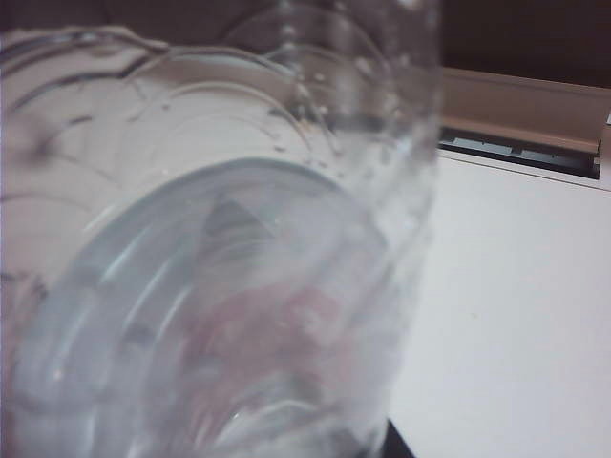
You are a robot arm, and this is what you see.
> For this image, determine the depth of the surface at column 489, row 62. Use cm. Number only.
49.9
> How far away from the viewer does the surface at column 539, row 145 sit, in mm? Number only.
465
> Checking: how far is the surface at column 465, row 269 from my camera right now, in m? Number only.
0.315
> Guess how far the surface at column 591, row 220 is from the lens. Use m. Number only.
0.356
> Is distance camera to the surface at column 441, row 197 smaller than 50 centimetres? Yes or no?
Yes.
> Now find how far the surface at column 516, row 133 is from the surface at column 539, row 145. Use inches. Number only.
1.4
